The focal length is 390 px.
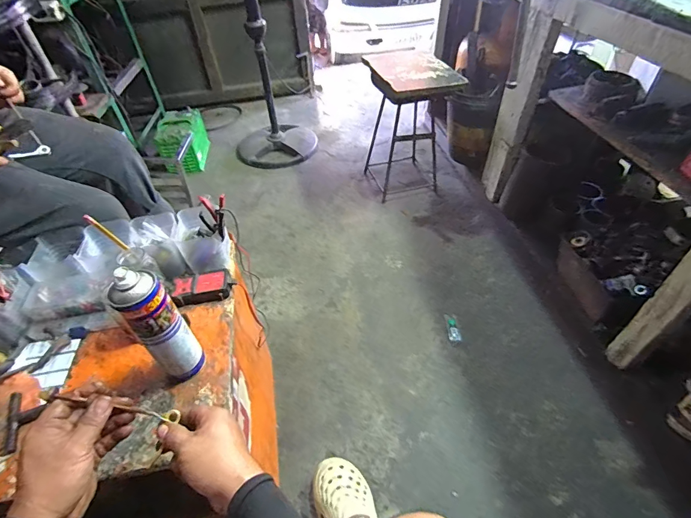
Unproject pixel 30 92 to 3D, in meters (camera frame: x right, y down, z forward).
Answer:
(-0.967, -0.511, 1.194)

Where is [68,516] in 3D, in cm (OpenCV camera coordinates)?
(-29.2, 27.2, 41.0)

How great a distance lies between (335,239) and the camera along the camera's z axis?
154.4 centimetres

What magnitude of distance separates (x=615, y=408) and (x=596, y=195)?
30.21 inches

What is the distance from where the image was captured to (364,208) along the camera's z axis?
166.1 centimetres

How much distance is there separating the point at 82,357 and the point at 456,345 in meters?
0.952

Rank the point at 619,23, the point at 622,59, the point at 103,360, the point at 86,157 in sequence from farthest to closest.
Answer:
the point at 622,59 → the point at 86,157 → the point at 619,23 → the point at 103,360

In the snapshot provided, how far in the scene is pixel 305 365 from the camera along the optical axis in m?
1.143

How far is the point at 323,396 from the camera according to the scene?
1.082 metres

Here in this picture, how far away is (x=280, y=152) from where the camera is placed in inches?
80.45

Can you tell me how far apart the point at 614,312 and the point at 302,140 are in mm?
1538

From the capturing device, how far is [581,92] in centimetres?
126.7

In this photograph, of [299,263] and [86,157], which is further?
[299,263]

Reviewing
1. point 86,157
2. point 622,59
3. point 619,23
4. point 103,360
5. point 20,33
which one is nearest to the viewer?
point 103,360

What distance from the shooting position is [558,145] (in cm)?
158.8

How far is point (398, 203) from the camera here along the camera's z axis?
1674 mm

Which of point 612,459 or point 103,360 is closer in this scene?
point 103,360

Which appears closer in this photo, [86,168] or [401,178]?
[86,168]

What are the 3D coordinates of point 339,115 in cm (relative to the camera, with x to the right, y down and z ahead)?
(-3.5, -86.2, 233.1)

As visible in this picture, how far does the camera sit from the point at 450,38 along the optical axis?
1.862 metres

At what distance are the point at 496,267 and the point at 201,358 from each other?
109.6cm

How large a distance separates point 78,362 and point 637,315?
1.202 metres

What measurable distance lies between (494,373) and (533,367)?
0.415 feet
